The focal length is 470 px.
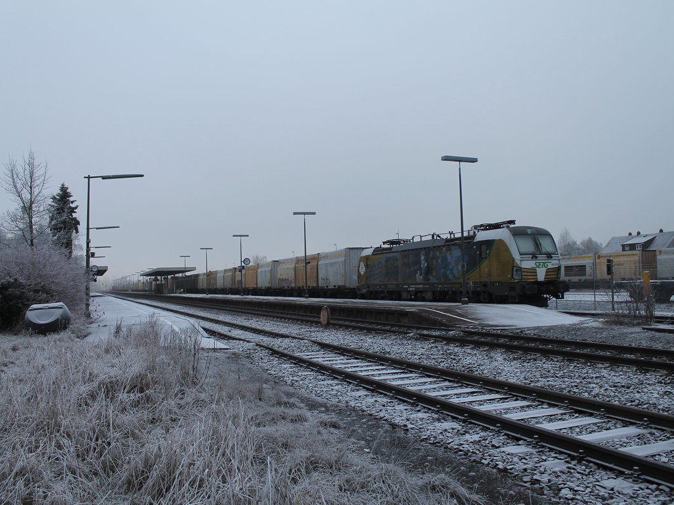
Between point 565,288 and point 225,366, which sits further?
point 565,288

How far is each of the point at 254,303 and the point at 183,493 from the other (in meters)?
33.4

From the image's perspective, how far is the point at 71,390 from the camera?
17.1 ft

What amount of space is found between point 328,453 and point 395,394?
333cm

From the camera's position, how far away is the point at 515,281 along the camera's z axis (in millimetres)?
20091

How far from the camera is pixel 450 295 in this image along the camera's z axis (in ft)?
82.0

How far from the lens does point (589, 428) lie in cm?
549

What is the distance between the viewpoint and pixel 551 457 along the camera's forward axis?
471cm

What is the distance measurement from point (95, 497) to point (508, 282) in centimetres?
1936

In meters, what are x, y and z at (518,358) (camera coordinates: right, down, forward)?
(3.97, 2.33, 10.25)

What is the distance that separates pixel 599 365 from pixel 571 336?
4.76 metres

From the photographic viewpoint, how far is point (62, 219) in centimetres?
3657

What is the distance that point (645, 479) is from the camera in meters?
4.06

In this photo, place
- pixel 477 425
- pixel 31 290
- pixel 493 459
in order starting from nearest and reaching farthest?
pixel 493 459 → pixel 477 425 → pixel 31 290

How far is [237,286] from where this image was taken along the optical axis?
193ft

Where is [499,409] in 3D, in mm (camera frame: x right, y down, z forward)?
(2221, 2147, 6405)

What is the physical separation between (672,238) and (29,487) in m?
71.4

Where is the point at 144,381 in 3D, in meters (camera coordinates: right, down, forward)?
(-2.38, 1.60, 5.94)

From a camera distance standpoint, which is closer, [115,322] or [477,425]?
[477,425]

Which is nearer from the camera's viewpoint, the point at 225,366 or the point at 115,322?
the point at 225,366

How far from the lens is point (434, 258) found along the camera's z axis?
24990mm

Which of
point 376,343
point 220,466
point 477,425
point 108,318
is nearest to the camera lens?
point 220,466

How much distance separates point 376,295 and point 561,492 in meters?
27.8
